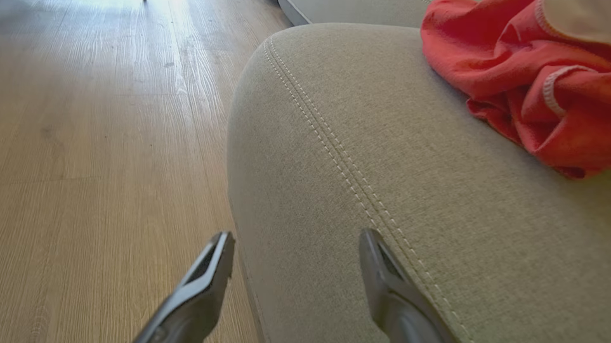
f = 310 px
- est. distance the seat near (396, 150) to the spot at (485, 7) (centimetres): 14.1
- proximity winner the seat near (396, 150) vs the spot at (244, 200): seat near (396, 150)
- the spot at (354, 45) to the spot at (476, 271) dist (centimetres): 21.0
